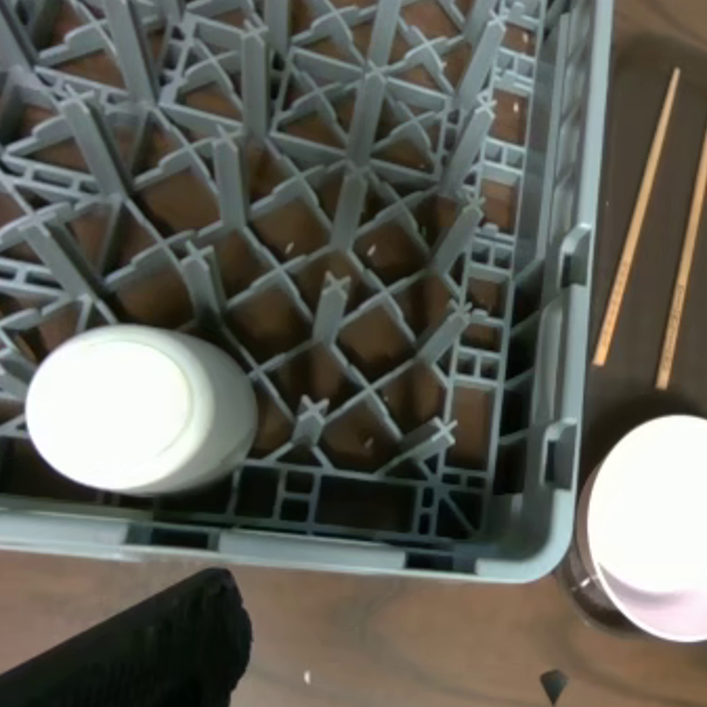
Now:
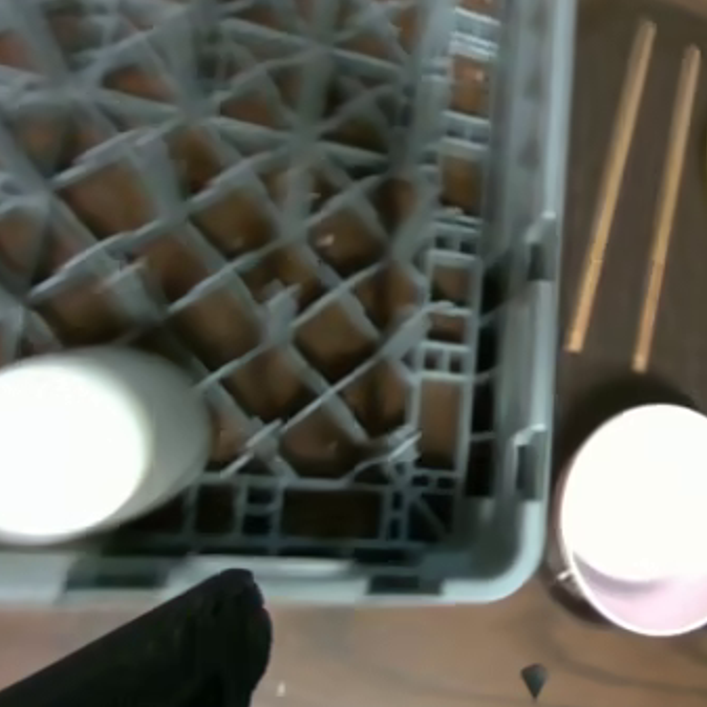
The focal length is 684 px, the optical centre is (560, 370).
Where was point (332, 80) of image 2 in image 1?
[384, 106]
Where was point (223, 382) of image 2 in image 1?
[269, 376]
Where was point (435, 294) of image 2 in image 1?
[470, 304]
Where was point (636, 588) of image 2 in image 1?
[658, 599]
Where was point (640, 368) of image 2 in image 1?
[663, 385]
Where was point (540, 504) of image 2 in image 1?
[570, 494]
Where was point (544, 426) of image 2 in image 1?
[575, 421]
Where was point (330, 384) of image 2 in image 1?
[369, 383]
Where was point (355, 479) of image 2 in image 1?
[389, 473]
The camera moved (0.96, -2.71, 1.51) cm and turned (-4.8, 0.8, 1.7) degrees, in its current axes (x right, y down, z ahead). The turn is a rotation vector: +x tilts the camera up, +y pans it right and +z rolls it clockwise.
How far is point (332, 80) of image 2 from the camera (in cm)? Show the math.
Same point in image 1: (384, 106)
Lens distortion: small
With the camera's turn undone = (384, 106) rotated by (4.8, -0.8, -1.7) degrees = (358, 42)
Disparity in y = 42 - 80 = -38 px
Pixels from centre = 42 - 370 = -328 px
Depth = (focal length * move down - pixels from centre * move ahead) / disparity = (684 * (-2.71) - (-328) * 1.51) / (-38) = (-1853.64 - (-495.28)) / (-38) = -1358.36 / (-38) = 35.7 cm
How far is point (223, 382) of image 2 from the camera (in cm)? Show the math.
Same point in image 1: (269, 376)
Lens distortion: small
With the camera's turn undone = (269, 376) rotated by (4.8, -0.8, -1.7) degrees = (256, 327)
Disparity in y = 327 - 382 = -55 px
Pixels from centre = 327 - 370 = -43 px
Depth = (focal length * move down - pixels from centre * move ahead) / disparity = (684 * (-2.71) - (-43) * 1.51) / (-55) = (-1853.64 - (-64.93)) / (-55) = -1788.71 / (-55) = 32.5 cm
